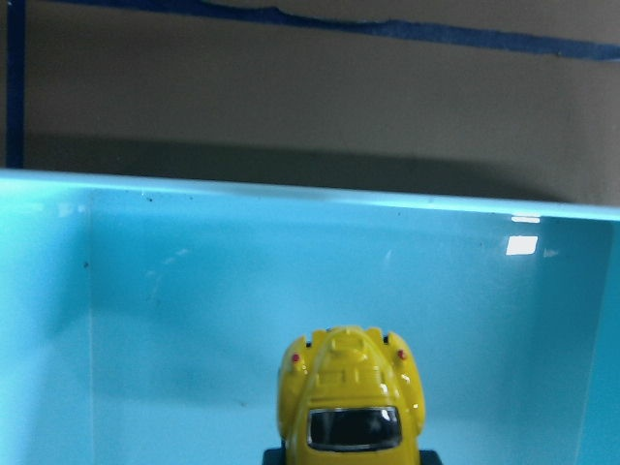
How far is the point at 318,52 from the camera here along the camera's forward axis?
0.247 metres

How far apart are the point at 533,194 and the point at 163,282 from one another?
221 millimetres

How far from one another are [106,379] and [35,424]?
4.7cm

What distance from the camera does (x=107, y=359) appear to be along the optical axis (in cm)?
27.1

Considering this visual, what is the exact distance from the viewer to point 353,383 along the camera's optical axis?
0.133m

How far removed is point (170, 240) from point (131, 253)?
25 mm

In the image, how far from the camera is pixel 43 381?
0.769ft

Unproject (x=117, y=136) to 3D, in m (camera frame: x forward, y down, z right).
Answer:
(0.255, -0.054, -0.110)

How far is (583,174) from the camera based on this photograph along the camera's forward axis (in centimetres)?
25.5

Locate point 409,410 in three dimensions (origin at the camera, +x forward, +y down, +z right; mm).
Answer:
(136, 55, 30)

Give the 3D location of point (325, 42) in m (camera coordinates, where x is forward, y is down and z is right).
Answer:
(0.246, -0.104, 0.008)

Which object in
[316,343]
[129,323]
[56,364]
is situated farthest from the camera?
[129,323]

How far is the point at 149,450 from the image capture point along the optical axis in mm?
279

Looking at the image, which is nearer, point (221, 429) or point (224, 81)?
point (224, 81)

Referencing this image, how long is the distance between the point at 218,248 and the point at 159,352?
0.074 meters

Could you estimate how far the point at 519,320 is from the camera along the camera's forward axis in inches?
10.42

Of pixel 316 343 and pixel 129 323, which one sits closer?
pixel 316 343

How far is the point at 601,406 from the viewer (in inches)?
10.24

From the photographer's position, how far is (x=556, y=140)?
25.3 cm

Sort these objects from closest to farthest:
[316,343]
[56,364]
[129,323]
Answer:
1. [316,343]
2. [56,364]
3. [129,323]

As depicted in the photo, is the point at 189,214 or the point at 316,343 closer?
the point at 316,343

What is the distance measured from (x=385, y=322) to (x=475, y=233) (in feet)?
0.240

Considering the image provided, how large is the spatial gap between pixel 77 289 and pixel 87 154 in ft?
0.254
